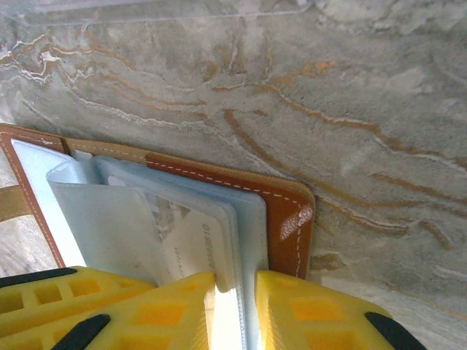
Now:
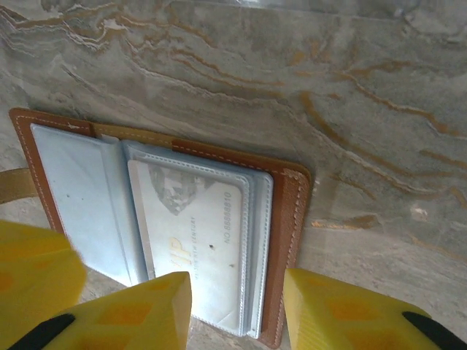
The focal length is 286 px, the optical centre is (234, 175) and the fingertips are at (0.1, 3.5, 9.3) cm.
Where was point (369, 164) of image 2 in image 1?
[316, 192]
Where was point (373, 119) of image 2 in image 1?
[309, 138]
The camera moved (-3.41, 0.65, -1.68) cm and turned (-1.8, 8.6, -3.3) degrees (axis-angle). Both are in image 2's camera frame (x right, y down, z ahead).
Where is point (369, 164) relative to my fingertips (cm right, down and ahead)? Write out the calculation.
Match in image 1: (316, 192)
Lens distortion: small
Corrected for the turn = (316, 192) rotated by (1.8, -8.6, 3.3) degrees = (270, 186)
Disparity in x = 270 - 369 = -99 px
Pixels from centre = 270 - 234 = 36 px
Depth = (focal length · move right - pixels from centre · move ahead) / disparity = (286 · (-3.41) - 36 · (-1.68)) / (-99) = (-975.26 - (-60.48)) / (-99) = -914.78 / (-99) = 9.2 cm
Right of the camera = (x - centre x) · depth / focal length = (369 - 234) · 9.2 / 286 = 4.3 cm
Down from the camera = (y - centre y) · depth / focal length = (164 - 175) · 9.2 / 286 = -0.4 cm
From the fingertips = (right, down, depth) - fingertips = (4.3, -0.4, 9.2) - (0.1, 3.5, 9.3) = (4.2, -3.9, -0.1) cm
Between the fingers? no
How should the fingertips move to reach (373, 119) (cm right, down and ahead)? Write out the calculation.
Match in image 1: (309, 138)
Lens distortion: small
Corrected for the turn = (309, 138) rotated by (1.8, -8.6, 3.3) degrees = (267, 133)
Disparity in x = 267 - 373 = -106 px
Pixels from centre = 267 - 234 = 33 px
Depth = (focal length · move right - pixels from centre · move ahead) / disparity = (286 · (-3.41) - 33 · (-1.68)) / (-106) = (-975.26 - (-55.44)) / (-106) = -919.82 / (-106) = 8.7 cm
Right of the camera = (x - centre x) · depth / focal length = (373 - 234) · 8.7 / 286 = 4.2 cm
Down from the camera = (y - centre y) · depth / focal length = (119 - 175) · 8.7 / 286 = -1.7 cm
From the fingertips = (right, down, depth) - fingertips = (4.2, -1.7, 8.7) - (0.1, 3.5, 9.3) = (4.1, -5.2, -0.6) cm
Between the fingers? no
